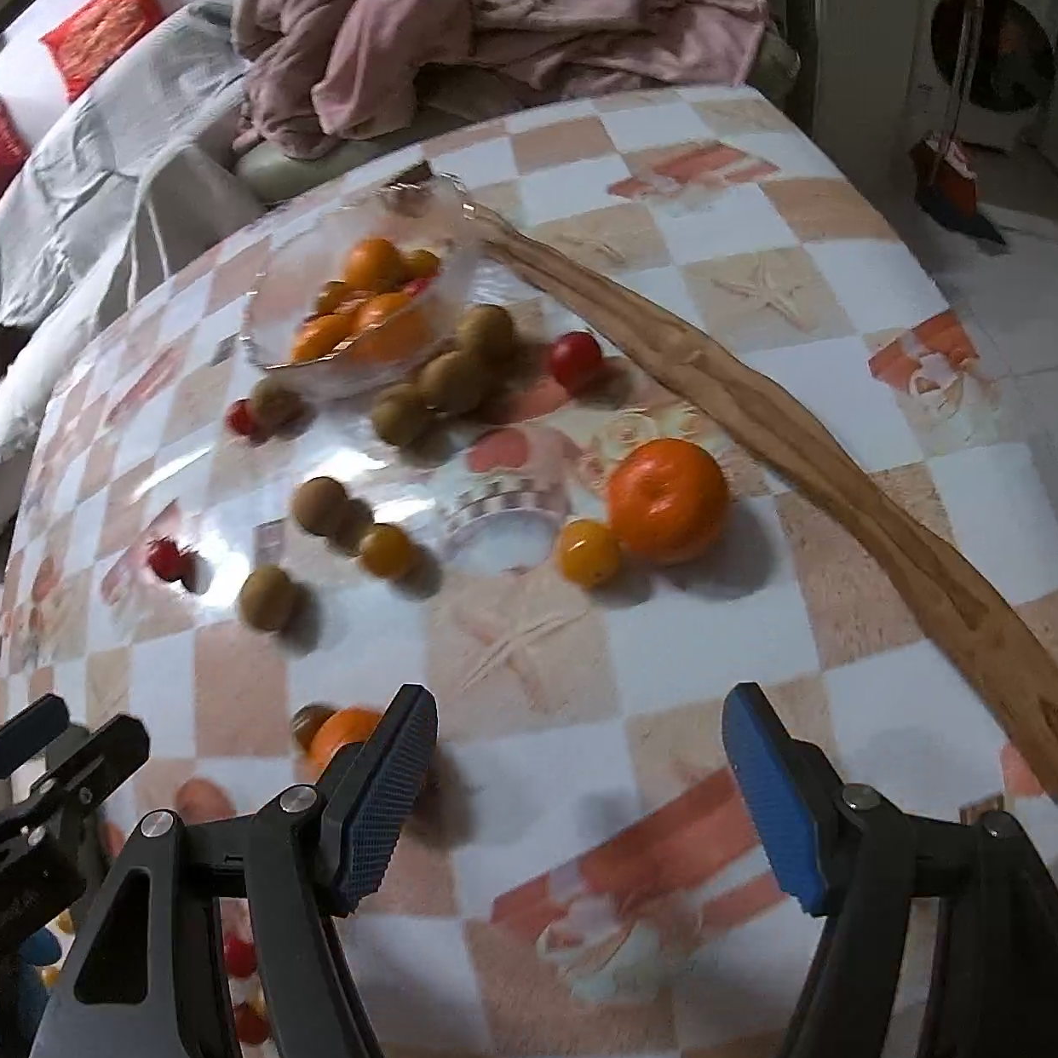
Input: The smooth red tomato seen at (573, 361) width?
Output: 2 centimetres
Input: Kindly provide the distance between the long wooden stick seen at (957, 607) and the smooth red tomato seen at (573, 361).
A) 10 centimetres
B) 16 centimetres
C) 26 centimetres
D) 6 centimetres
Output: B
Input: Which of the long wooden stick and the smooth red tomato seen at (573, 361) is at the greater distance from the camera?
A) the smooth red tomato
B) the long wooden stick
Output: A
